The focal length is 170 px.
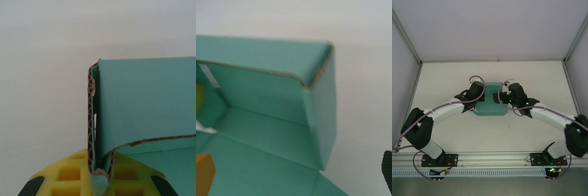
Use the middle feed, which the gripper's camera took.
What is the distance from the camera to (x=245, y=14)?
1.446 feet

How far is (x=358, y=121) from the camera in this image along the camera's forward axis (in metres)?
0.237

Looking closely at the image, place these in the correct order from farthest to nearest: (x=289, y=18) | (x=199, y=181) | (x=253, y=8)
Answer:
(x=253, y=8)
(x=289, y=18)
(x=199, y=181)

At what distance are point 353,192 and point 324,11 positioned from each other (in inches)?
13.53

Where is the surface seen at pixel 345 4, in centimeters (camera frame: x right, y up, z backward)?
(11.2, 20.2, -35.5)

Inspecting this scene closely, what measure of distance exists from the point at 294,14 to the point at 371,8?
0.164m

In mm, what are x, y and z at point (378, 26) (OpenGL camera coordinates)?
(157, 133, -304)

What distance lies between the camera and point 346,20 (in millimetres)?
333

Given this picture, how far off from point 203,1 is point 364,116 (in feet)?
1.951

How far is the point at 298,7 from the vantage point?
0.393 meters

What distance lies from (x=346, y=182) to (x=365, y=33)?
254 mm

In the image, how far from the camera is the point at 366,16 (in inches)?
12.71

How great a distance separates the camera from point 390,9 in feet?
1.029

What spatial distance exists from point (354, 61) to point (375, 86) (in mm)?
58

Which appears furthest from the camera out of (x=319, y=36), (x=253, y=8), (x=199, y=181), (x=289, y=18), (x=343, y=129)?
(x=253, y=8)

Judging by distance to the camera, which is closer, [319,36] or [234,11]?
[319,36]

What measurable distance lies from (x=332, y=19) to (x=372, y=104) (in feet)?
0.665

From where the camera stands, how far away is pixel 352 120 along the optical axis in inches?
9.46

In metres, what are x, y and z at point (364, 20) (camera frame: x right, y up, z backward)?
(0.137, 0.150, -0.319)

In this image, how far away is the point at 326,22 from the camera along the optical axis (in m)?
0.345

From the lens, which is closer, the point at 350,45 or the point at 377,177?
the point at 377,177

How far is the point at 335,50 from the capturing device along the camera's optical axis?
30.6 centimetres

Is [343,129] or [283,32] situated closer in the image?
[343,129]
